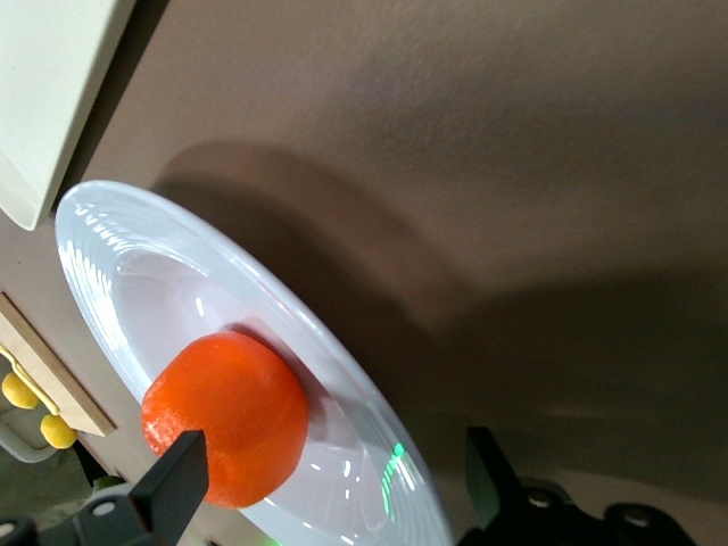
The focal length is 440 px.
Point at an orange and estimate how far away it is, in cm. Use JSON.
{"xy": [225, 387], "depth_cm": 17.7}
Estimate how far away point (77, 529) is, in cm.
9.7
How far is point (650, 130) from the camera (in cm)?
8.0
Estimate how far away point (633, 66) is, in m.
0.08
